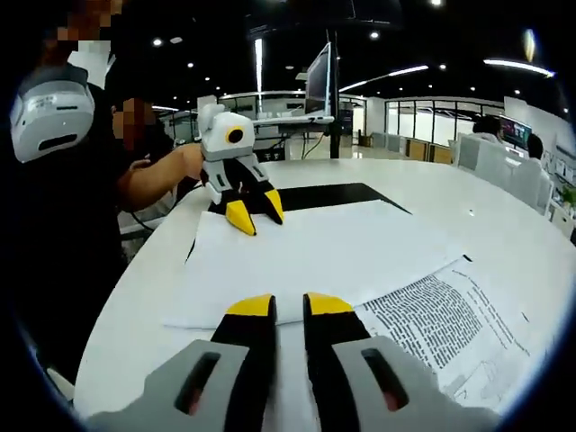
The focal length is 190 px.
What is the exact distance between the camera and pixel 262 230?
0.765 ft

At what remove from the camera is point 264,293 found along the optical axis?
0.464ft

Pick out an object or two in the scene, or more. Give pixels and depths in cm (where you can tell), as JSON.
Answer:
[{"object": "bound document", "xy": [325, 256], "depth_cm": 18.2}, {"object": "printed page", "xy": [450, 320]}]

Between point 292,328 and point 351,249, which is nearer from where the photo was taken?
point 292,328

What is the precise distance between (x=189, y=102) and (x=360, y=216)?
6.743 m

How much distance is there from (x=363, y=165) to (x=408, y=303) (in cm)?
55.5

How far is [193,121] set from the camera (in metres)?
4.954

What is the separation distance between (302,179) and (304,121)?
175 millimetres

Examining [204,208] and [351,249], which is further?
[204,208]

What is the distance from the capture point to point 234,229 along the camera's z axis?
0.764ft

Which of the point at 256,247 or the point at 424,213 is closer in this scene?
the point at 256,247

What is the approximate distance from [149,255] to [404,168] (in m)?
0.724

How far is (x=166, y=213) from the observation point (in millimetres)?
518

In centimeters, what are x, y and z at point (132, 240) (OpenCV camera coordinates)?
(-42.9, 7.6, 38.5)

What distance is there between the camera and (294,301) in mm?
133

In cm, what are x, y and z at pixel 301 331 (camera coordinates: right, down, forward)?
(0.8, 7.8, 10.6)

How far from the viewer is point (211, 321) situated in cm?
11.2

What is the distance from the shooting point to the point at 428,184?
0.407 metres
